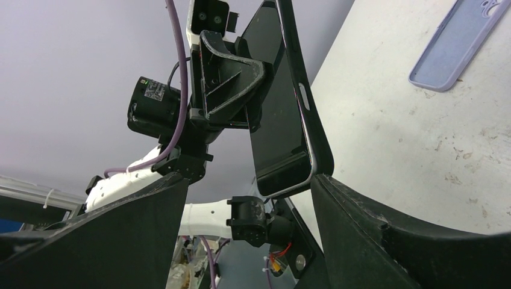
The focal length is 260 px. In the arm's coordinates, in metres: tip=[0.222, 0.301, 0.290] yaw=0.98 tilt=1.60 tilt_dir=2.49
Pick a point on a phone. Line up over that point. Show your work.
Phone: pixel (291, 153)
Going straight down, the gripper lands at: (299, 192)
Gap right in the picture ≈ 0.008 m (measured in the arm's xy plane; from this camera angle, the point appears left of the landing spot)
Gap up in the picture ≈ 0.024 m
Picture right, in the arm's axes = (cos(yaw), sin(yaw)) = (cos(0.98), sin(0.98)) = (0.557, 0.830)
Picture up, in the arm's axes = (-sin(yaw), cos(yaw)) = (-0.830, 0.557)
Move = gap right * picture right + gap up * picture up = 0.008 * (0.557, 0.830) + 0.024 * (-0.830, 0.557) = (-0.015, 0.020) m
Target = tip + move = (0.222, 0.301) + (-0.015, 0.020) = (0.207, 0.321) m
Length of the move = sqrt((-0.015)^2 + 0.020^2) = 0.025 m
Lined up before moving (within 0.02 m)? 0.025 >= 0.02, so no
